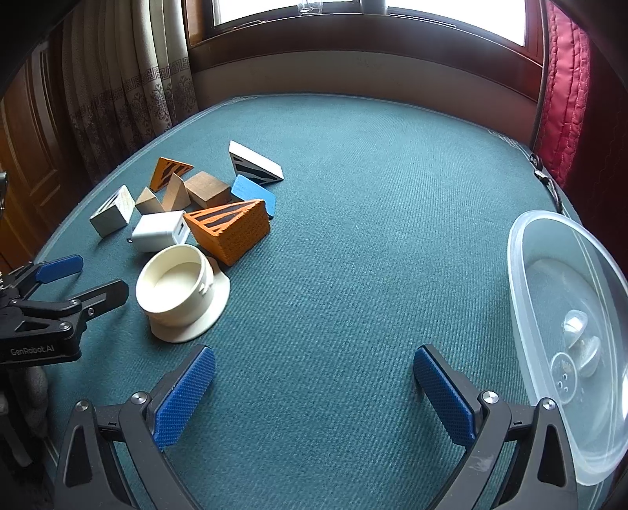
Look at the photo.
teal-covered bench pixel ... x=373, y=235
the cream round cap z distance from camera ... 0.132 m
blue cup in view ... 0
